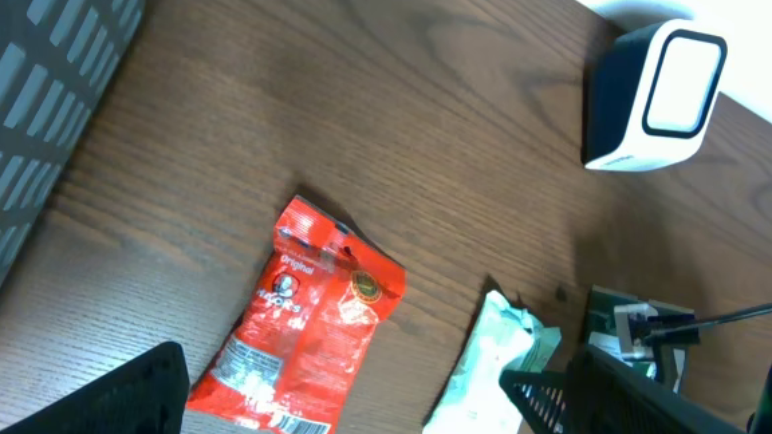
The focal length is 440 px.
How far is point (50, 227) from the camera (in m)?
0.286
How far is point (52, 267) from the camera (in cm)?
28.6
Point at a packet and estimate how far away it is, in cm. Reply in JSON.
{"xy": [276, 382], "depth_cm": 29.7}
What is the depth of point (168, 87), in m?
0.310
